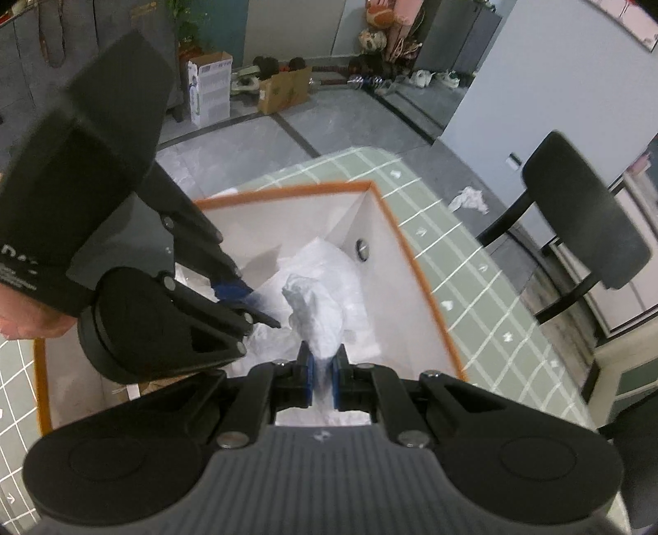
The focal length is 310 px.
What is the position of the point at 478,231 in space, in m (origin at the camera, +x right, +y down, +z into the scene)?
(0.819, -0.240, 1.504)

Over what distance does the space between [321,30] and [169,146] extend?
1.463 meters

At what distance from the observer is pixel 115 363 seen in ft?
0.295

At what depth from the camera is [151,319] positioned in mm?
109

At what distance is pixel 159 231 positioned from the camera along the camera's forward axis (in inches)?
5.52

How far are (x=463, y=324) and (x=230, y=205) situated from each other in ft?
0.986

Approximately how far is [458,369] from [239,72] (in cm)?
191.4

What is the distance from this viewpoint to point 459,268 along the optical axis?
39.4 centimetres

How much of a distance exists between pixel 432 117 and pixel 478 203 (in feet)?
2.945

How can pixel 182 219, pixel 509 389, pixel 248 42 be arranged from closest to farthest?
pixel 182 219 → pixel 509 389 → pixel 248 42

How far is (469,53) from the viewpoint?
7.731 ft

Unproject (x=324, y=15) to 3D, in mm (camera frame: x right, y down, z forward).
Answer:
(-17, -1910, 1639)

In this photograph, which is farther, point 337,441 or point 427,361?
point 427,361

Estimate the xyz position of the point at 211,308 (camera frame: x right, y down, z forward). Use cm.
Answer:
(-5.9, 1.6, 14.9)

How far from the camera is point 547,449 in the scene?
44mm

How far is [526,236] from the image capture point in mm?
1544

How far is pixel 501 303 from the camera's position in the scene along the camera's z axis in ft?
1.252

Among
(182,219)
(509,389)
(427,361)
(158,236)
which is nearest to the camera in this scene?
(158,236)

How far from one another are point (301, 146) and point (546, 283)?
1625 mm

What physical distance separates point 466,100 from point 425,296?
1796mm

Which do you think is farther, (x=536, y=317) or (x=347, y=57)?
(x=347, y=57)

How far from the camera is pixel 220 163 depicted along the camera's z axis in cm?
137.5

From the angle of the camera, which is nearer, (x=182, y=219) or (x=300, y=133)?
(x=182, y=219)
